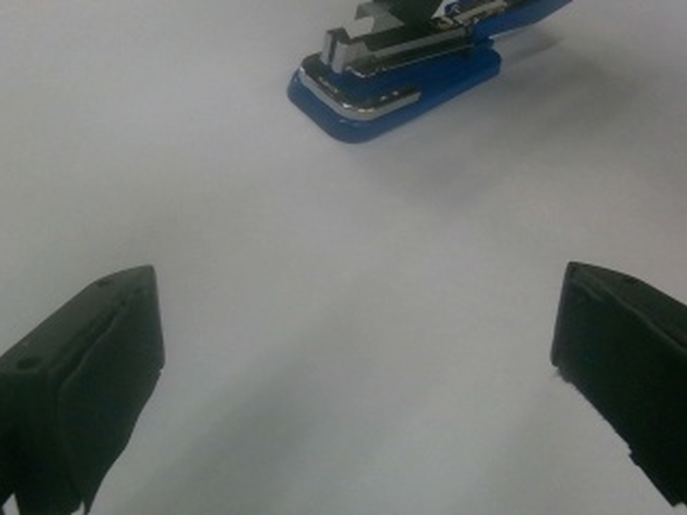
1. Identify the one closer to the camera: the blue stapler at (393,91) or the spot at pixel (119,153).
spot at pixel (119,153)
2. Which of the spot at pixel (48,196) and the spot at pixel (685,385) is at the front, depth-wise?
spot at pixel (685,385)
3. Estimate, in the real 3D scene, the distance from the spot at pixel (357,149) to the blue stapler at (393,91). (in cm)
3.7
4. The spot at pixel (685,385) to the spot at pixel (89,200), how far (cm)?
19.6
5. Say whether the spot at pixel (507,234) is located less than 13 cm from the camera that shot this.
no
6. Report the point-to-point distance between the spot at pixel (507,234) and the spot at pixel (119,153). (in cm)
17.9
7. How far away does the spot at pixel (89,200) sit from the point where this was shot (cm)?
18.4
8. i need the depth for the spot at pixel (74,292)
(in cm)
15.9
